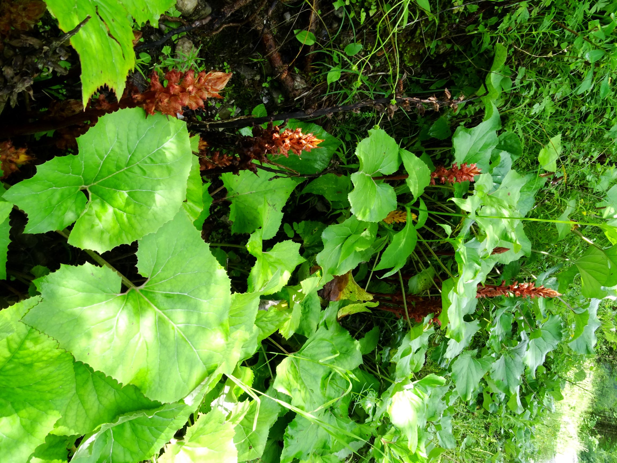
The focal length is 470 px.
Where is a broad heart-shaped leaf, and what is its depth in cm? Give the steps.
Position in the image: (145, 314)
Opposite edges: (26, 321), (228, 307)
Span in pixels = √((228 − 26)² + (321 − 307)²) = 202 px
Real span ≈ 19.6 cm
Depth = focal length × real span ÷ span in pixels = 470 × 19.6 ÷ 202 = 45.6 cm
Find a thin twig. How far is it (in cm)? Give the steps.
Position in the image: (313, 114)
Opposite edges: (190, 126), (476, 99)
Span in pixels = √((476 − 190)² + (126 − 99)²) = 287 px
Real span ≈ 32.8 cm
Depth = focal length × real span ÷ span in pixels = 470 × 32.8 ÷ 287 = 53.7 cm
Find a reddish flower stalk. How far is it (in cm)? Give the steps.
Position in the image: (181, 91)
Opposite edges: (135, 101), (230, 78)
Span in pixels = √((230 − 135)² + (101 − 78)²) = 98 px
Real span ≈ 8.7 cm
Depth = focal length × real span ÷ span in pixels = 470 × 8.7 ÷ 98 = 41.7 cm
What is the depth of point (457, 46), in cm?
71.7
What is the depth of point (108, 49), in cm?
36.8
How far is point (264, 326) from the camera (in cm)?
60.6
